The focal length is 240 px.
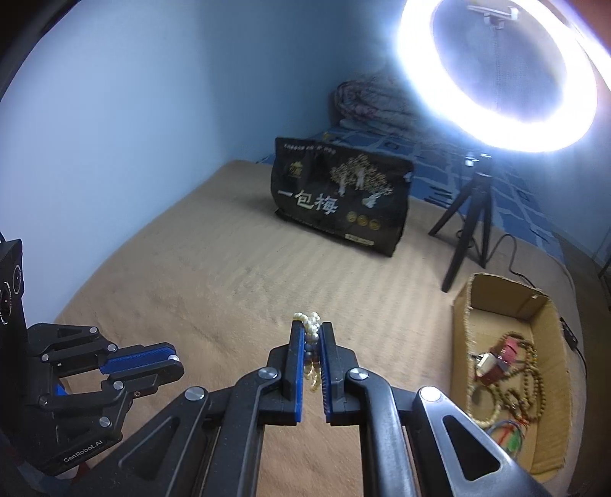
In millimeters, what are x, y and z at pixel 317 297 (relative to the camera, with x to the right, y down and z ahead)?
(13, 42, 309)

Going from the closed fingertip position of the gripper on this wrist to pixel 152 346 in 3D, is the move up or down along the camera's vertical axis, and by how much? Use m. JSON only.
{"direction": "down", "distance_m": 0.018}

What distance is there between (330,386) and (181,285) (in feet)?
1.07

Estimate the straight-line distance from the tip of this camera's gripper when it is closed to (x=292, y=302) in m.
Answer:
0.18

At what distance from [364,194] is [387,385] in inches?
12.01

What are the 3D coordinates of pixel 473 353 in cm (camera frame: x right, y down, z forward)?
(20.7, 10.9, 22.4)

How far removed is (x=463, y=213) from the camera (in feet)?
1.53

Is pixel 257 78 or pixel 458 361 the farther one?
pixel 257 78

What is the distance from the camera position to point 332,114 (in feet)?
3.29

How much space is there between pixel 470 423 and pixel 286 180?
40.3cm

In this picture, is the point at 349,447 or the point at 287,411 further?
the point at 349,447

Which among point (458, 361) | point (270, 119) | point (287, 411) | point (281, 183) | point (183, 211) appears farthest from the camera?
point (270, 119)

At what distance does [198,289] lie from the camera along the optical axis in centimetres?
32.3

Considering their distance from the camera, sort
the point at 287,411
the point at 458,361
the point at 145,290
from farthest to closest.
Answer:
the point at 145,290 → the point at 458,361 → the point at 287,411

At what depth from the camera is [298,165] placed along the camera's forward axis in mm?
367

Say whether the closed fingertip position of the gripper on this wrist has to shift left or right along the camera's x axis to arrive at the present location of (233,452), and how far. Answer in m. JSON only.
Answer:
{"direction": "left", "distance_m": 0.020}

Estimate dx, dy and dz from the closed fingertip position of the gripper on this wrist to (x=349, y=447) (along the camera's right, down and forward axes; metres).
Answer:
(0.040, 0.140, 0.047)

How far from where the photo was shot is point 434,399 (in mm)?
60

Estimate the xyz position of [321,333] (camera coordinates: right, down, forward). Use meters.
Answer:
(0.007, 0.032, 0.110)

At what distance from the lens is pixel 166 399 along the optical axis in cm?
20.9

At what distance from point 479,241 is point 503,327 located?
0.675 ft

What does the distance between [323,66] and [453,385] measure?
1.16 m

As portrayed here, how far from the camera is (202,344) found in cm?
26.2

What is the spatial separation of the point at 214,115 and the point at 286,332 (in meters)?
0.58

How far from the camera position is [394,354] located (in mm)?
245

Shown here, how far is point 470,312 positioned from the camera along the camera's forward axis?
0.876 feet

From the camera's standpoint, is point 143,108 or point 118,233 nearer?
point 143,108
